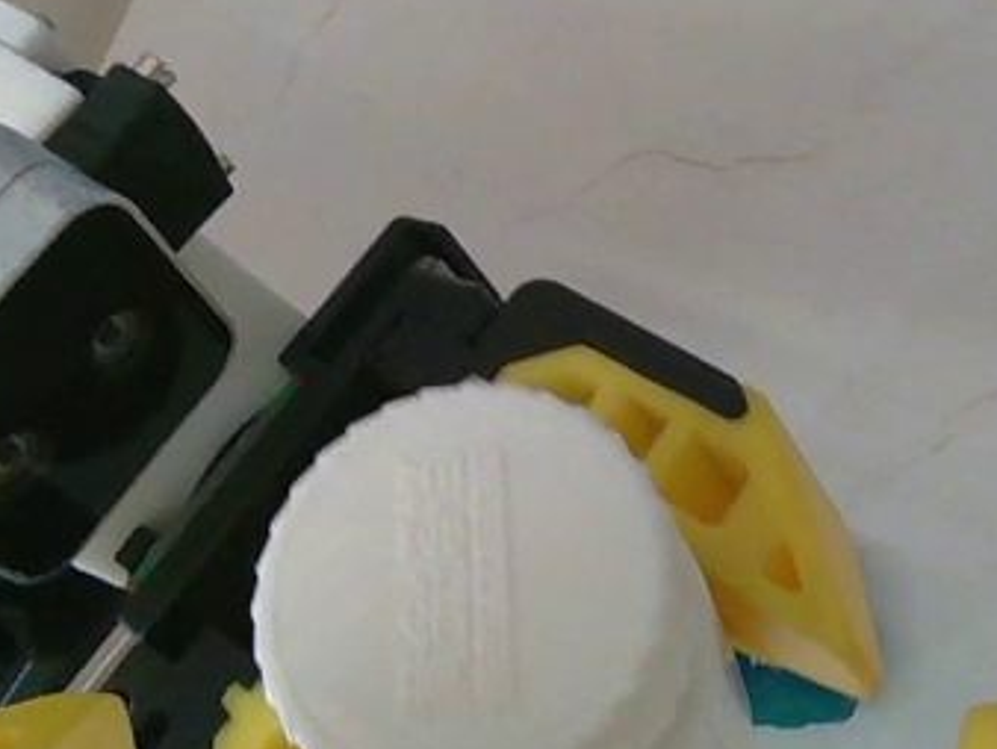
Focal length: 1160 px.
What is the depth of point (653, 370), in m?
0.16
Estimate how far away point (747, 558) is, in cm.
14.8
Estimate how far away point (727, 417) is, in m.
0.16
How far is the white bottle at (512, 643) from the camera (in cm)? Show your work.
Physical size ~ 3.9 cm
Endpoints: (303, 748), (691, 554)
Size in pixels = sqrt((691 - 303)**2 + (748 - 554)**2) = 434 px
Depth = focal length * physical size / size in pixels = 1160 * 3.9 / 434 = 10.4 cm
